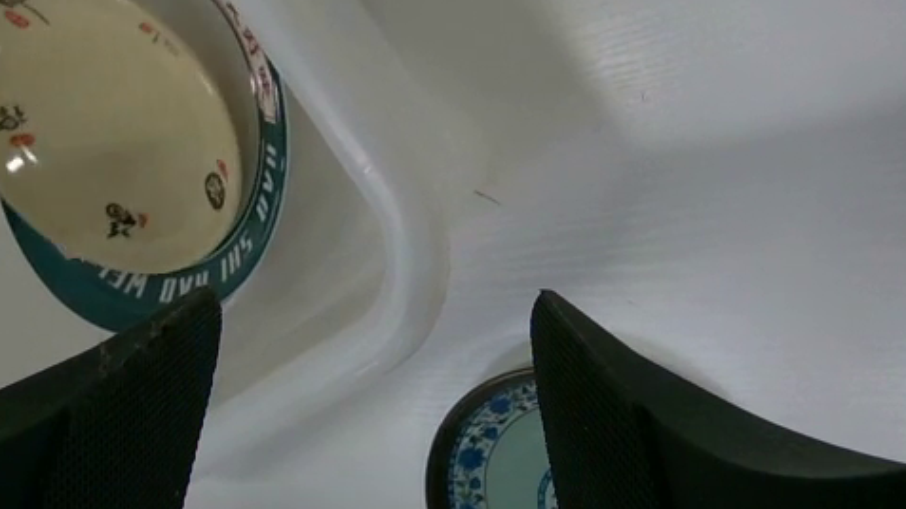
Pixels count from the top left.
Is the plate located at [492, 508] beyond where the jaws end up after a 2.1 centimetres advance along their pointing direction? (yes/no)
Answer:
Yes
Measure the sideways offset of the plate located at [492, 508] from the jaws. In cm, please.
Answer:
4.8 centimetres right
